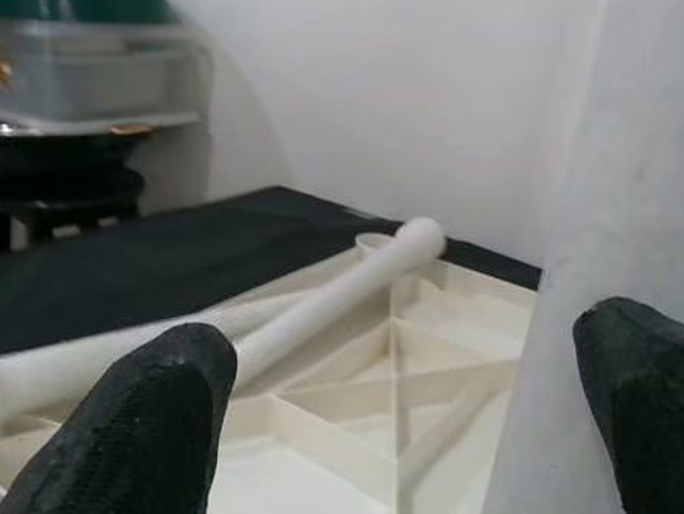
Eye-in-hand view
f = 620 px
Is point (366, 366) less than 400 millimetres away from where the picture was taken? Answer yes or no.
No

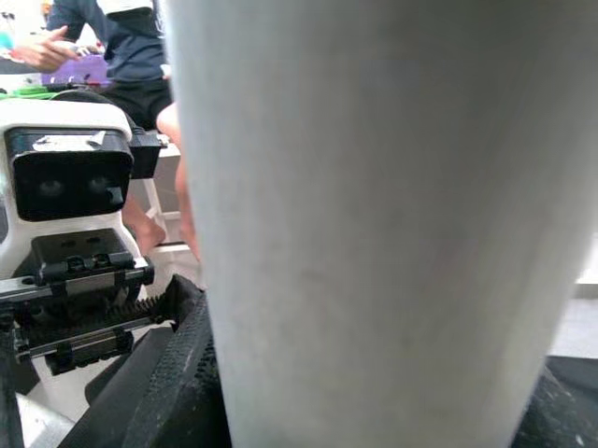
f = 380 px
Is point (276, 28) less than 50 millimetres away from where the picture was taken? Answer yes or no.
Yes

